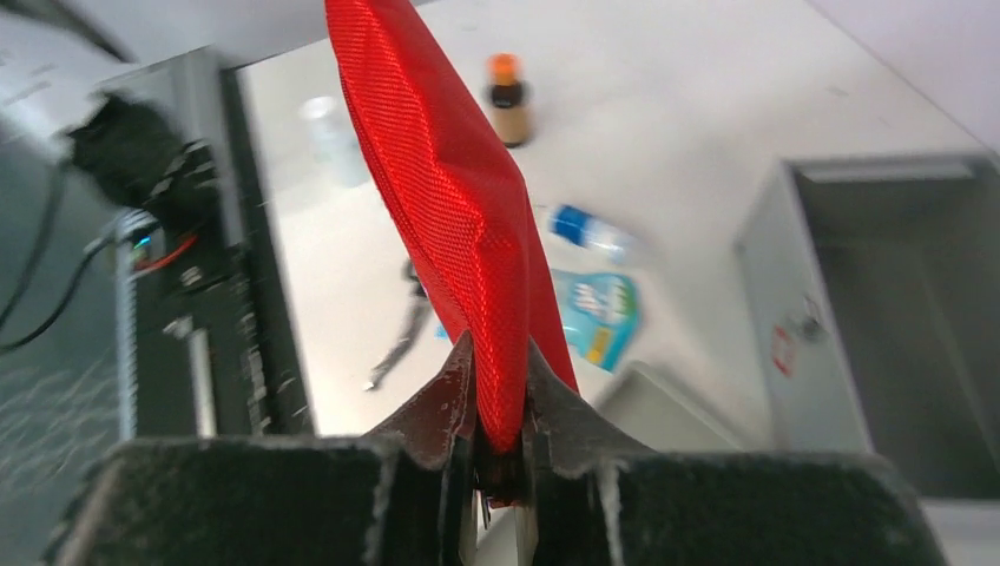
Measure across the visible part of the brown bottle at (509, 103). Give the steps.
Actual size ~ 9.7 cm
Edge pixels: (505, 55), (513, 146)
Size in pixels = sqrt((513 - 505)**2 + (146 - 55)**2) = 91 px
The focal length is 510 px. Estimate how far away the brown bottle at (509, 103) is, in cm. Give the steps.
Depth = focal length * actual size / size in pixels = 510 * 9.7 / 91 = 54.4 cm
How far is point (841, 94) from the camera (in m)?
0.553
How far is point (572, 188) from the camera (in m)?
0.531
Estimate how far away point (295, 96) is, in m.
0.647
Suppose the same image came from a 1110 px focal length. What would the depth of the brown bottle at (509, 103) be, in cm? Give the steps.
Depth = focal length * actual size / size in pixels = 1110 * 9.7 / 91 = 118.3 cm
